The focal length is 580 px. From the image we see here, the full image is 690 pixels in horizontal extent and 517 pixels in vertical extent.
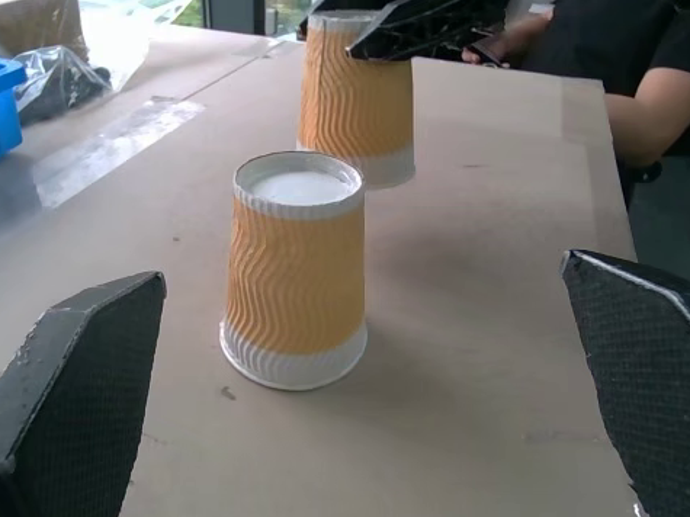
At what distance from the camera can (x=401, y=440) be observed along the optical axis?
0.756 feet

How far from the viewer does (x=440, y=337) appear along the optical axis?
0.285m

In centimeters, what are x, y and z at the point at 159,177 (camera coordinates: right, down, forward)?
(-13.5, -5.9, 41.3)

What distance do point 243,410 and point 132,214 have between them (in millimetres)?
184

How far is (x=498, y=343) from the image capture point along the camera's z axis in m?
0.286

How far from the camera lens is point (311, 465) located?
0.216 metres

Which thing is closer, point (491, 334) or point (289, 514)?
point (289, 514)

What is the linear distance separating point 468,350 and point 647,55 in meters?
0.871

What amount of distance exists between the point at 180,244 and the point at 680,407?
0.980 ft

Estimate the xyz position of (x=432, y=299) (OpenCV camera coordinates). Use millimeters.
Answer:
(46, 22, 310)

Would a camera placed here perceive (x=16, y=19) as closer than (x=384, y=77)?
No

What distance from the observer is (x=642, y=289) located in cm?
8.2

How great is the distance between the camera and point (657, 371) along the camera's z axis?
0.077 metres

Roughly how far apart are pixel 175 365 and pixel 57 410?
19.7cm

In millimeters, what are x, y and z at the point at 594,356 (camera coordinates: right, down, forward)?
(40, 16, 93)

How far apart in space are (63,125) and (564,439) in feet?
1.498

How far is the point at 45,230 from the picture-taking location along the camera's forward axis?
0.341m

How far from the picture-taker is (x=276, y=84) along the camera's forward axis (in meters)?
0.606

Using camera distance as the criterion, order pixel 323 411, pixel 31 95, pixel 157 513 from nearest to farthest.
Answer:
pixel 157 513
pixel 323 411
pixel 31 95

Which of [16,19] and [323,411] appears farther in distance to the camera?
[16,19]

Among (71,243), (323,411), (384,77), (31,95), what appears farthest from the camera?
(31,95)

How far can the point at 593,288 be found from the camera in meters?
0.095

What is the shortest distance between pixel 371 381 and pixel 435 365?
0.033 metres
